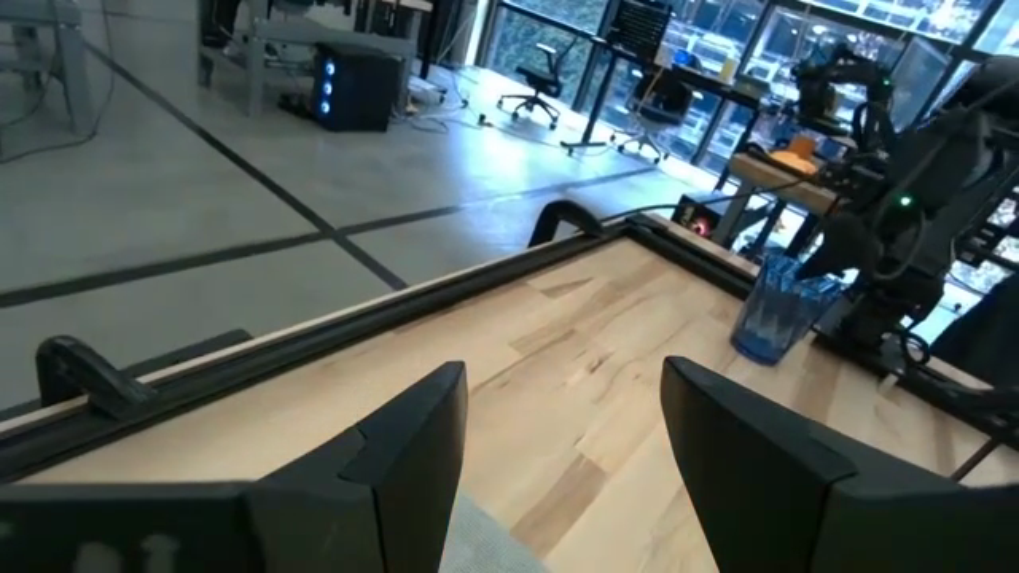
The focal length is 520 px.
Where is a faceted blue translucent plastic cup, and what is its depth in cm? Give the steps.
Location: (787, 303)
Edge pixels: (760, 361), (800, 280)
Size in pixels = √((800 − 760)² + (361 − 280)²) = 90 px
Physical size ≈ 10.9 cm
Depth = focal length × physical size ÷ size in pixels = 520 × 10.9 ÷ 90 = 63.0 cm
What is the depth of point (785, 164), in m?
2.015
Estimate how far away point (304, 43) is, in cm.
309.8
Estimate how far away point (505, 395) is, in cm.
44.2
